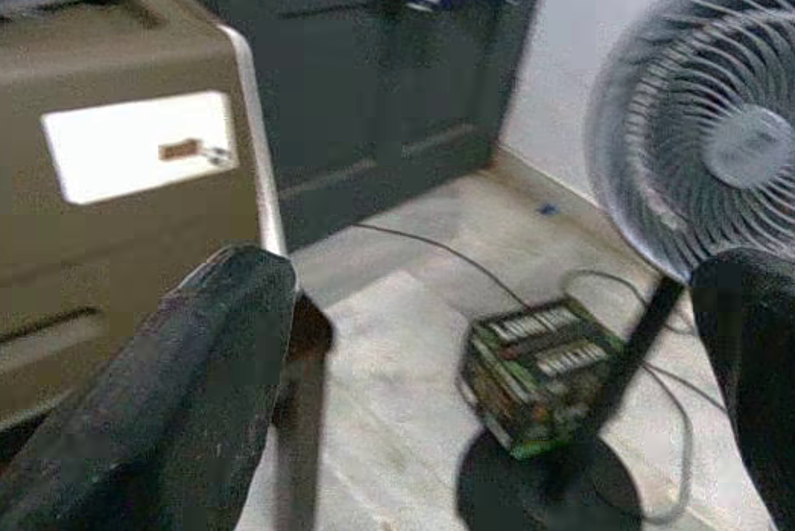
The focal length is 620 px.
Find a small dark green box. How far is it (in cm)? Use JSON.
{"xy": [540, 370], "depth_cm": 93.6}
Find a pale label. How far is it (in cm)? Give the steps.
Pixel: (139, 146)
Edge pixels: (52, 161), (232, 131)
Size in pixels = sqrt((232 - 52)**2 + (161 - 131)**2) = 182 px
True size ~ 10.0 cm
Depth = focal length * true size / size in pixels = 620 * 10.0 / 182 = 34.1 cm
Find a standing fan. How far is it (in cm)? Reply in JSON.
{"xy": [753, 146], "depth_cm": 46.0}
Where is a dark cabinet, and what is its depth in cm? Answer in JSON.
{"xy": [388, 26], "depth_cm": 112.5}
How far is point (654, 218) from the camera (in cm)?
52.7
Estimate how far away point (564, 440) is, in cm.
98.0
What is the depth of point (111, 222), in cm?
36.0
